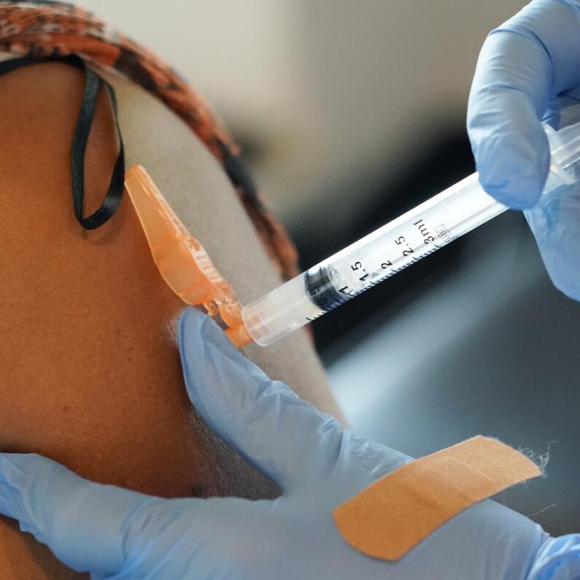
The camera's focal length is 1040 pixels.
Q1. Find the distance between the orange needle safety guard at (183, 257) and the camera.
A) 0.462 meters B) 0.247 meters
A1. B) 0.247 meters

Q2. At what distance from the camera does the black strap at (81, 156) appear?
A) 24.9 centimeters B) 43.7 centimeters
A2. A) 24.9 centimeters

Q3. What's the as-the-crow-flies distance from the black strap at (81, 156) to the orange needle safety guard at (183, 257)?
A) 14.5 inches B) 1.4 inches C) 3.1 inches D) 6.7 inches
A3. B) 1.4 inches

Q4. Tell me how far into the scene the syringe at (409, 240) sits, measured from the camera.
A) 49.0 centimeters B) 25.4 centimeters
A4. B) 25.4 centimeters

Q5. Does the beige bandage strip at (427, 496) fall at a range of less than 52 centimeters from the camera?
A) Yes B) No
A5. A) Yes

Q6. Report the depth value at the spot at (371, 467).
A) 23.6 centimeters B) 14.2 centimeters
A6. A) 23.6 centimeters

